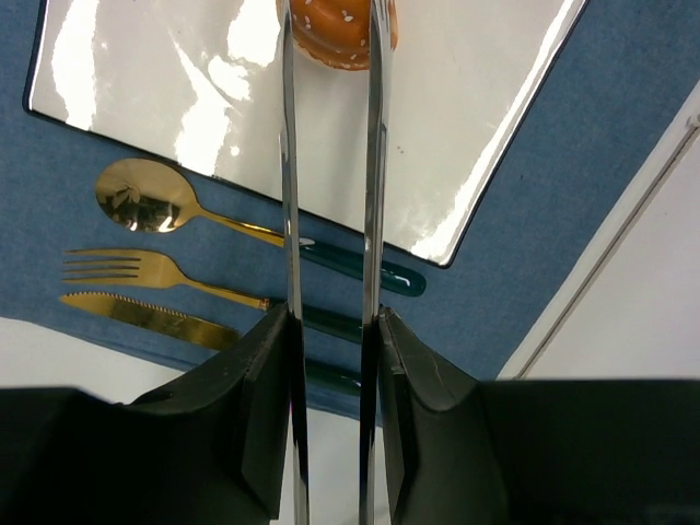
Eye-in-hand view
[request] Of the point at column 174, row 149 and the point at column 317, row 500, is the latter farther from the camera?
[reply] Yes
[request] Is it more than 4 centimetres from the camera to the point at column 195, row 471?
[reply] Yes
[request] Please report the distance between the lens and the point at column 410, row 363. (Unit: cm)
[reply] Roughly 9.2 centimetres
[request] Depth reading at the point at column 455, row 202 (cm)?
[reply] Roughly 23.0 centimetres
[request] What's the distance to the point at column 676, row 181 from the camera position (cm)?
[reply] Roughly 24.1 centimetres
